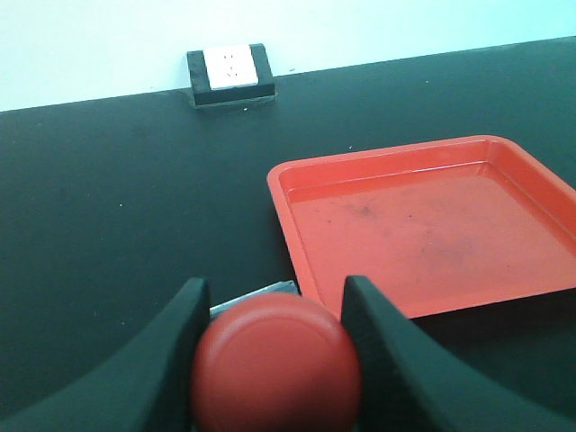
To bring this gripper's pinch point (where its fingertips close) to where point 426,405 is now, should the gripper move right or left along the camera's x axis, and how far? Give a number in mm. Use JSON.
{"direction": "right", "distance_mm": 22}

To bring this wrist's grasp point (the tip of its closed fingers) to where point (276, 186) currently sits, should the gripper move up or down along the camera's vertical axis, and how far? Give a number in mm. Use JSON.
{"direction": "up", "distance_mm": 42}

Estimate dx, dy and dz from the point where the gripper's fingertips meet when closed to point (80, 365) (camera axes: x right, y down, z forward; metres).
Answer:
(-0.172, 0.115, 0.264)

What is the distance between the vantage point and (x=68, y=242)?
20.22 inches

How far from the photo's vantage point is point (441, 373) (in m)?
0.07

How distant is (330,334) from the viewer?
88 millimetres

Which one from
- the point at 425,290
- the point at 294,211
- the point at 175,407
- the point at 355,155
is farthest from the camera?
the point at 355,155

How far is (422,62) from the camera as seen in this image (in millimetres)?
920

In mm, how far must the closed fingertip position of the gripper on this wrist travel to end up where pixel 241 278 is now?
342

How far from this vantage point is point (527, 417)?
0.06 meters

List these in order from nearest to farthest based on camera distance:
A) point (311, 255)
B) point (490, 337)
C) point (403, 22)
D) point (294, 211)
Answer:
1. point (490, 337)
2. point (311, 255)
3. point (294, 211)
4. point (403, 22)

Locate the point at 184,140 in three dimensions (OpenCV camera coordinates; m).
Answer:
(-0.149, -0.088, 0.697)

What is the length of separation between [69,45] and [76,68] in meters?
0.04

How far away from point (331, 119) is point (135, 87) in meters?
0.38

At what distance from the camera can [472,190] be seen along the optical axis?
1.833 ft

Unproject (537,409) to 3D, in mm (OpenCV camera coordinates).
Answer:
(39, 32, 68)

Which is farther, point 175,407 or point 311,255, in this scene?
point 311,255

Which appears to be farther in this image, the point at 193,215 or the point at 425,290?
the point at 193,215

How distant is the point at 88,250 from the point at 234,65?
0.45 meters

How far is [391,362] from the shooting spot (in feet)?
0.27

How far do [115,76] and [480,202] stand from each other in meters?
0.66

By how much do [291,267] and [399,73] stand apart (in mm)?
568

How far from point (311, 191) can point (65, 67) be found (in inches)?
20.74

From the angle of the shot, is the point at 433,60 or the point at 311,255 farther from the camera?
the point at 433,60

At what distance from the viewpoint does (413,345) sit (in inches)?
3.33

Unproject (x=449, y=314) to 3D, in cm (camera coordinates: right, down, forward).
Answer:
(15.5, 10.8, 41.1)

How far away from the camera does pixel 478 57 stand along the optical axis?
0.93 meters
